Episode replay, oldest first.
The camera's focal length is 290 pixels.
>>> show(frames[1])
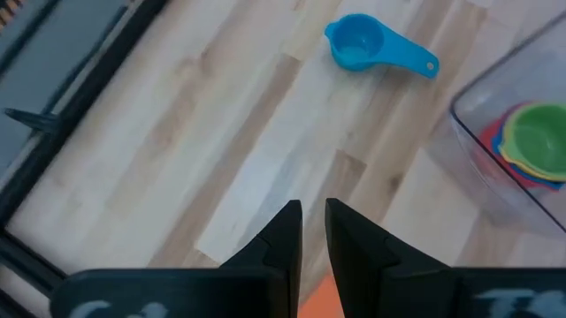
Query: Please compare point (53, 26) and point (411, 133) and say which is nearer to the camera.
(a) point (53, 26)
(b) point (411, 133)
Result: (b)
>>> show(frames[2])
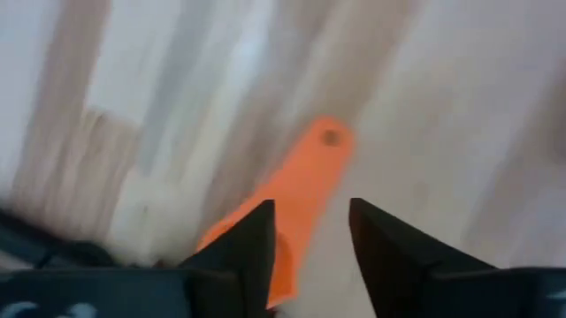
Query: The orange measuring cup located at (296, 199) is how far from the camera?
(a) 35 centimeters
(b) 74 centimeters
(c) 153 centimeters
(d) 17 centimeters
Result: (d)
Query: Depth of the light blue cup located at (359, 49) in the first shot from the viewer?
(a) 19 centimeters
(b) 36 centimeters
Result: (b)
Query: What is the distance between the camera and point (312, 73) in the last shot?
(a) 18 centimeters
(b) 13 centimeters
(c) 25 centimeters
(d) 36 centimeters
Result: (a)
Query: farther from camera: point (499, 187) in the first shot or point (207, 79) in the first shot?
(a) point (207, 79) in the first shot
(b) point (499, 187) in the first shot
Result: (a)
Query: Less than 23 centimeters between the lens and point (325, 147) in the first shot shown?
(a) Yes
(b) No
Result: (b)
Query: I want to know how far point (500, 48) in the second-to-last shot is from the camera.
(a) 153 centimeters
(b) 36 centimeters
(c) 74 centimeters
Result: (b)
